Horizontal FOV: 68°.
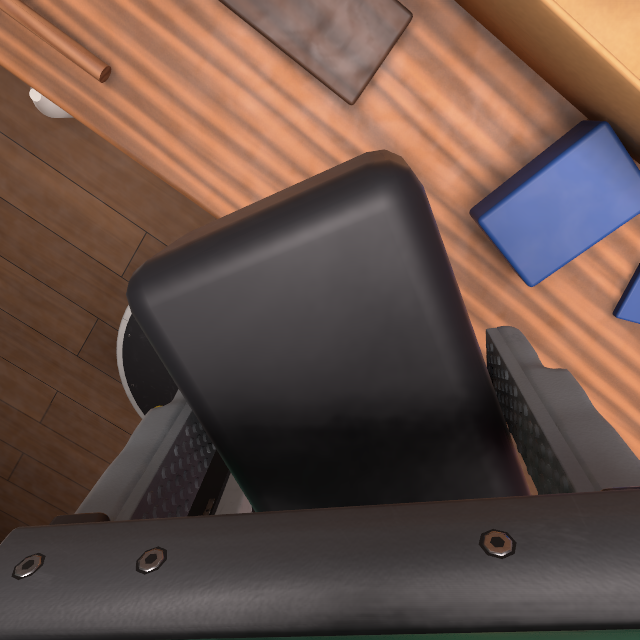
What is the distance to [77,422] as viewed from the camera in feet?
5.145

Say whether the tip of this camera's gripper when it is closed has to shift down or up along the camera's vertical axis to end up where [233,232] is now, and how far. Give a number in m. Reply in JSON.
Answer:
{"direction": "up", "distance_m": 0.037}

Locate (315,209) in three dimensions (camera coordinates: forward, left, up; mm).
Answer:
(105, 1, 24)

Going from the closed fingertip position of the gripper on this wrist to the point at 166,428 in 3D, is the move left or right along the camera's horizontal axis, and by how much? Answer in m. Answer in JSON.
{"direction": "left", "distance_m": 0.053}

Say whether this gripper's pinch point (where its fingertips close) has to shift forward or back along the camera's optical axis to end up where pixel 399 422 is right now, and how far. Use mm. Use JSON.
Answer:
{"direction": "back", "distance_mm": 41}

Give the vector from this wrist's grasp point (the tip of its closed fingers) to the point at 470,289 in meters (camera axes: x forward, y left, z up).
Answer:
(0.356, -0.153, 0.050)

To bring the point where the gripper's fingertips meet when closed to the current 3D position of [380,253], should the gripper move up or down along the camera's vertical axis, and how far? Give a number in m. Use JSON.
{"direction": "up", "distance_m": 0.031}

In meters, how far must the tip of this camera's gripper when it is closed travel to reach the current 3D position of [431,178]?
0.366

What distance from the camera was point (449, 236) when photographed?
499 mm

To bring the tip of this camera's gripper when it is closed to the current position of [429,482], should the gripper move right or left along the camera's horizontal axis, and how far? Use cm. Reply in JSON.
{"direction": "right", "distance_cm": 1.8}

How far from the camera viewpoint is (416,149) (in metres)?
0.468

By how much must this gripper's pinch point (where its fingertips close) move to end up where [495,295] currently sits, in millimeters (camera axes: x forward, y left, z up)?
(356, -180, 43)

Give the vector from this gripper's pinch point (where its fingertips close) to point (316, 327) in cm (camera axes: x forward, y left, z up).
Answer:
(-4.9, 1.2, 1.5)

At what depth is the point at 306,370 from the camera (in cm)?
11.9

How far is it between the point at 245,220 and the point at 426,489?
0.086 m

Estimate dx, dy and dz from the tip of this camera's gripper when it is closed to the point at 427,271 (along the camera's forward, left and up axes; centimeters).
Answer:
(-5.6, -1.3, 2.8)

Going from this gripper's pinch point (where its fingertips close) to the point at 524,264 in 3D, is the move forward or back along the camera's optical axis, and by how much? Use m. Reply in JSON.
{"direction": "forward", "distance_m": 0.290}

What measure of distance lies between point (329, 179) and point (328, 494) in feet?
0.280

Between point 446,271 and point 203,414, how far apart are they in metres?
0.073

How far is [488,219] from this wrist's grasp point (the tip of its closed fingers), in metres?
0.330
